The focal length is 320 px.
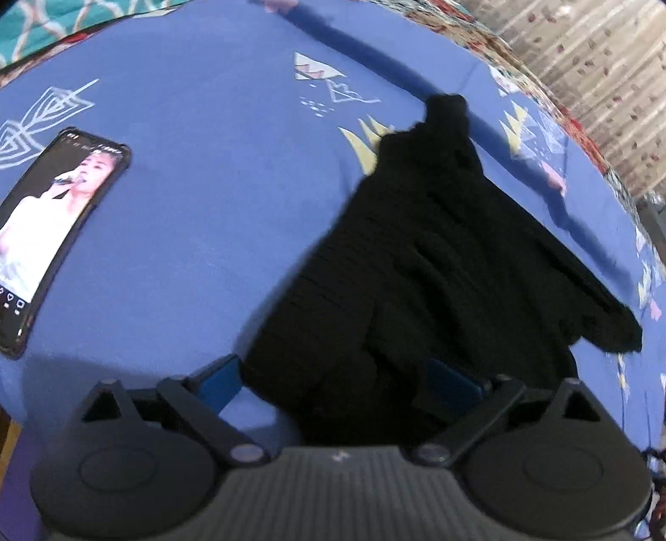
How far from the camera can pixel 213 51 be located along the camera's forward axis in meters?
0.288

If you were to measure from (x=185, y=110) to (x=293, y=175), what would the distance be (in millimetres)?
117

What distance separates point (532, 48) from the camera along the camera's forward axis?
0.801m

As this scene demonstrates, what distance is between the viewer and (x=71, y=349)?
0.120 metres

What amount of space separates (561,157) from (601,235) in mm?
187

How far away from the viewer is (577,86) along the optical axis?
0.813 m

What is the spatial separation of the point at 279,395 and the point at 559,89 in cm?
141.7

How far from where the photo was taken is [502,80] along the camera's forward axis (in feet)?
1.516

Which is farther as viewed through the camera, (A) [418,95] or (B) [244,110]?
(A) [418,95]

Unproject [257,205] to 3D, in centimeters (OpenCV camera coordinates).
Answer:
(-5.1, -4.4, 20.8)

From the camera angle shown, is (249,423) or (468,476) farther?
(249,423)

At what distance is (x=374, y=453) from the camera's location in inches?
2.31

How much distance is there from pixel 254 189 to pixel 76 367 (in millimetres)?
162

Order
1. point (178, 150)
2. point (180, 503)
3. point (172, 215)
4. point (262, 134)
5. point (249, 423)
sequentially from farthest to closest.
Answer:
point (262, 134), point (178, 150), point (172, 215), point (249, 423), point (180, 503)

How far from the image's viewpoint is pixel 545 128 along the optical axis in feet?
1.538

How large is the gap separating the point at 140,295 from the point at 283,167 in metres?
0.141

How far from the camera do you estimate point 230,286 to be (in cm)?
17.4

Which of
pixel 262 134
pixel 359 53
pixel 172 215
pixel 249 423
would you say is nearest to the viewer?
pixel 249 423

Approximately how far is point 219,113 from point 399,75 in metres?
0.323

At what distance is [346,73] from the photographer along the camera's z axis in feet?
1.261

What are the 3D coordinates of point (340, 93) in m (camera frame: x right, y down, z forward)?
(0.007, -0.211, 0.338)

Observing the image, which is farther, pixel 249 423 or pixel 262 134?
pixel 262 134

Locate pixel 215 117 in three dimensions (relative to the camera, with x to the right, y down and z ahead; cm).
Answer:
(-10.0, -13.2, 23.6)
